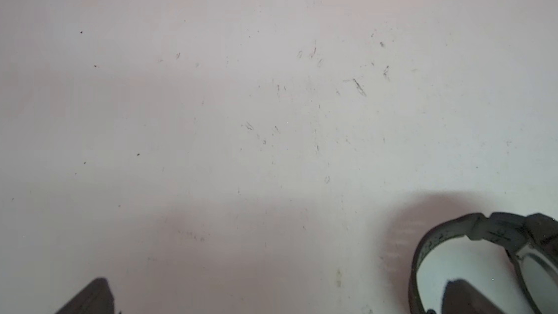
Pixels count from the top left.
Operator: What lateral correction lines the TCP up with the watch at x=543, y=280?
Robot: Right: 11.5 centimeters
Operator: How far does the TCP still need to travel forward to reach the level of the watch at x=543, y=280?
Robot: 3.4 centimeters
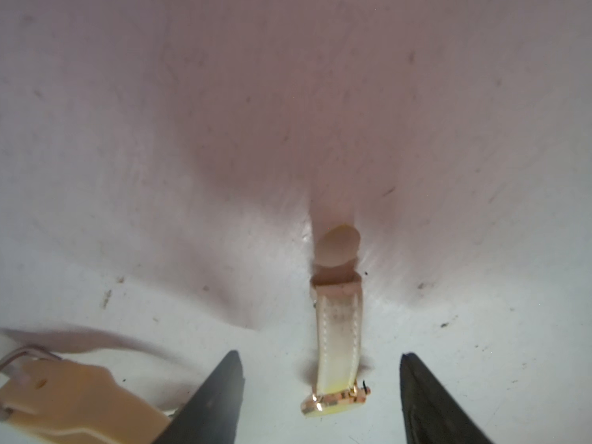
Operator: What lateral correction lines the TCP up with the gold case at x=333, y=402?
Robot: Right: 0.7 centimeters
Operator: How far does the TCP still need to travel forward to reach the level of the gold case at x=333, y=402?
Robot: 1.1 centimeters
